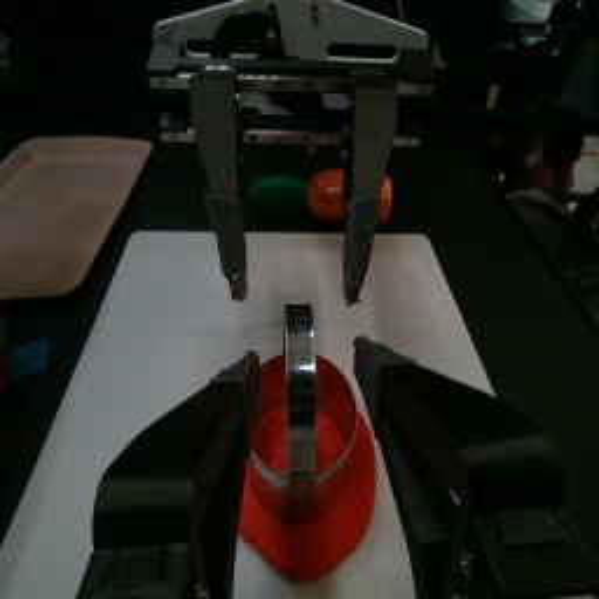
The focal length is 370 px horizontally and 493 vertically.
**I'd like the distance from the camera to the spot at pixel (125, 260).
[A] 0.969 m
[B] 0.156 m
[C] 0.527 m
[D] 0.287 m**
[D] 0.287 m

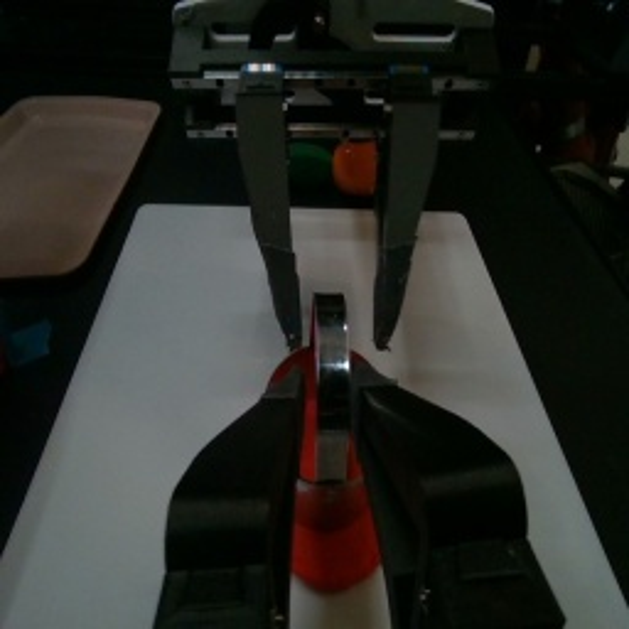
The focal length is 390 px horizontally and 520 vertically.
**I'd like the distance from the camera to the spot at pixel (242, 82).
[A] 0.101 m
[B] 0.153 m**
[B] 0.153 m

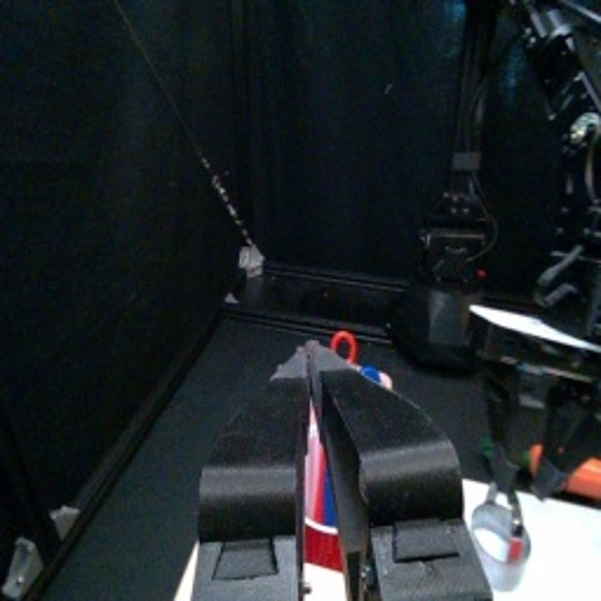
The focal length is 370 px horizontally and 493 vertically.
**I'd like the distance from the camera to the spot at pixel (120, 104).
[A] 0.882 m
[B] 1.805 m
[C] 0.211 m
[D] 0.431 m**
[D] 0.431 m

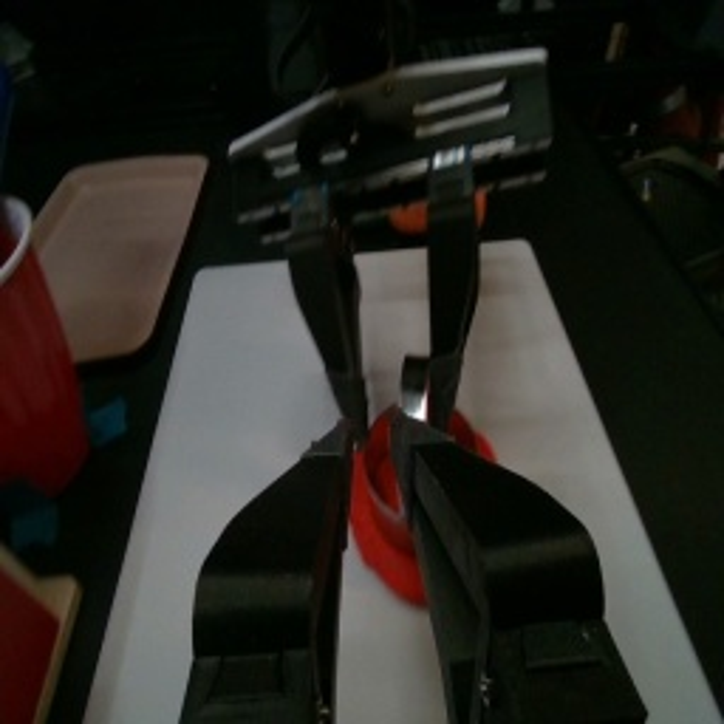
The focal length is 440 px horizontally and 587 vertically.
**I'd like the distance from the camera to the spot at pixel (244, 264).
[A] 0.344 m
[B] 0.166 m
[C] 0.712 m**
[A] 0.344 m

